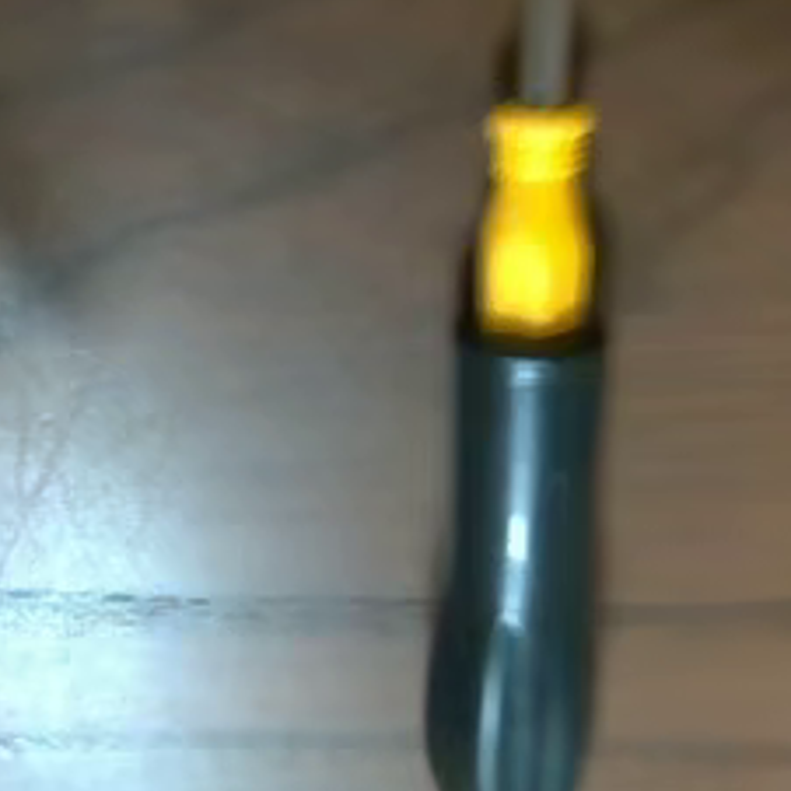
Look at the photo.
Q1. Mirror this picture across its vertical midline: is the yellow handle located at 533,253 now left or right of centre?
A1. Left.

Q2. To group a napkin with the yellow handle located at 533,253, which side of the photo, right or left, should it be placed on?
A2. Right.

